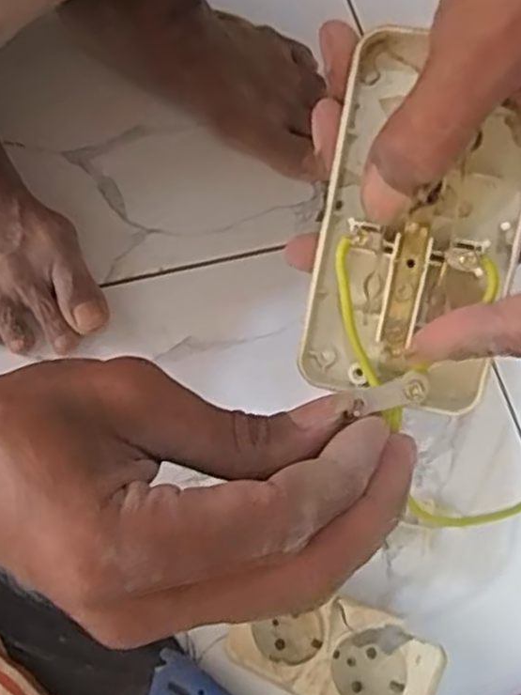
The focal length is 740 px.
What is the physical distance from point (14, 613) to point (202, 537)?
0.254m

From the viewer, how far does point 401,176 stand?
0.642 ft

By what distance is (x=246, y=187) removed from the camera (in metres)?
0.536

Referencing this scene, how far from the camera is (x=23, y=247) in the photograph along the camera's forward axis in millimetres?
469

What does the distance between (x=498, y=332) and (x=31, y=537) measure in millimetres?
131

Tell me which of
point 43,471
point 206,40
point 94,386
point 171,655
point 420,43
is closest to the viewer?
point 43,471

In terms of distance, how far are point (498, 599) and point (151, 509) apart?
0.300 meters

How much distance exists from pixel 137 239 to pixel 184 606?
356mm

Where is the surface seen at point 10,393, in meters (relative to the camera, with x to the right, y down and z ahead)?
(-0.067, 0.012, 0.196)

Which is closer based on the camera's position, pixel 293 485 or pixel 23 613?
pixel 293 485

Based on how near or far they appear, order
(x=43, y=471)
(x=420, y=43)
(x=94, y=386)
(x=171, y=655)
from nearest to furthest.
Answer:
(x=43, y=471) < (x=94, y=386) < (x=420, y=43) < (x=171, y=655)

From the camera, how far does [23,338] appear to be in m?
0.459

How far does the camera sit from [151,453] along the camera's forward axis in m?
0.202

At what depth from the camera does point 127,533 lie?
16.8 cm

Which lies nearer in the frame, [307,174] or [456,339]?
[456,339]

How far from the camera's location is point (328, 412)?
0.215 metres

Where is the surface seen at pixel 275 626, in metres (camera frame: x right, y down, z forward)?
(0.008, 0.149, 0.389)

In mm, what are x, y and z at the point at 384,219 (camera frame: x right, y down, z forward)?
(35, -36, 212)

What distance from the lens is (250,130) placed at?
0.519 m

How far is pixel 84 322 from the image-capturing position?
46.0cm

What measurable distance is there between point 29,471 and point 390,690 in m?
0.277

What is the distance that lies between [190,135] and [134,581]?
1.417 ft

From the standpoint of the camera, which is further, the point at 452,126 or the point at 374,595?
the point at 374,595
